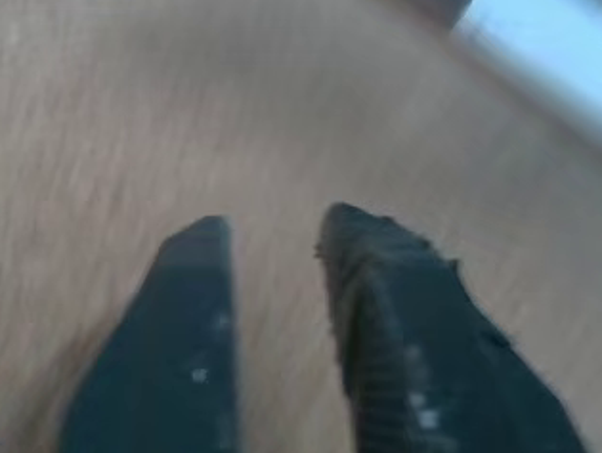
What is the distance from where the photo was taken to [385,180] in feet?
0.61

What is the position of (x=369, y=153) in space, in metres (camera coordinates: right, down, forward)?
(0.017, -0.018, 0.192)

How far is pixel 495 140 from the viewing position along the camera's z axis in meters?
0.23

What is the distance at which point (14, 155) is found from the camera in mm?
125

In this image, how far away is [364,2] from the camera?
278mm

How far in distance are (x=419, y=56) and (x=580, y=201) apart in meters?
0.07

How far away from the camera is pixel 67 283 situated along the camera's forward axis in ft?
0.36

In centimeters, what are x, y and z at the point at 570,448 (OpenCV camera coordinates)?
(2.4, 2.0, 7.0)

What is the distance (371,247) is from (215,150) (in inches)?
3.05

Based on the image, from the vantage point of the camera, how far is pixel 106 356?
0.07 m

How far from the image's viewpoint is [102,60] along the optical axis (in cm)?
16.3

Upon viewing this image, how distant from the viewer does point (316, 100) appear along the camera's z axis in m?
0.20

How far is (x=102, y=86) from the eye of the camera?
0.15m

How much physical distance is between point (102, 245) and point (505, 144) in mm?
151

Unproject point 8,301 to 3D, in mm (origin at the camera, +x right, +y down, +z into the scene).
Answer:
(-41, 11, 103)
